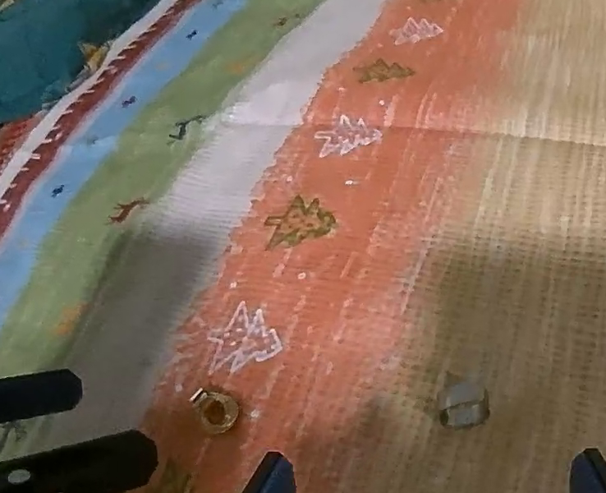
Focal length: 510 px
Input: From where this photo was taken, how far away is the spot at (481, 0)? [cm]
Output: Depth: 36.3 centimetres.
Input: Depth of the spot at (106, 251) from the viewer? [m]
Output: Estimated at 0.322 metres.
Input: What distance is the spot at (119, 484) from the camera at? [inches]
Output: Its depth is about 5.3 inches.
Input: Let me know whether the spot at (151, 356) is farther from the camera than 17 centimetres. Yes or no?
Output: yes
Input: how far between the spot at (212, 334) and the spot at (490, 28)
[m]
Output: 0.284 metres
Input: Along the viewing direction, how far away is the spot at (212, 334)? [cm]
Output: 24.1 centimetres, roughly.
